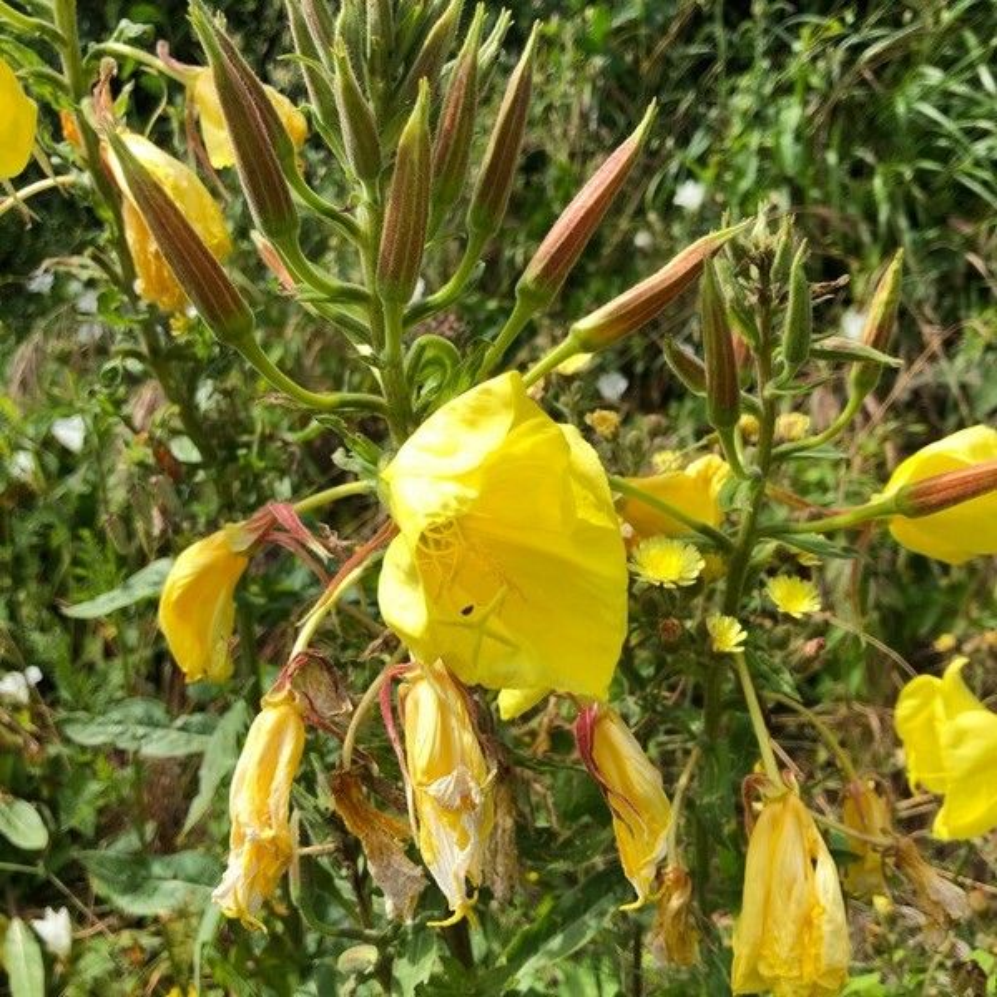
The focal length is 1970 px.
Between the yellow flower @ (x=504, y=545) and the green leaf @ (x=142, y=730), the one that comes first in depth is the yellow flower.
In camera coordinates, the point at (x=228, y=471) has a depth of fifty-nine centimetres.
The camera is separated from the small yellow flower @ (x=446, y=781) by thirty-nine centimetres.
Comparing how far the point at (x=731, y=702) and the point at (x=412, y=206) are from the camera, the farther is the point at (x=731, y=702).
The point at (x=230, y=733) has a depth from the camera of fifty-four centimetres.
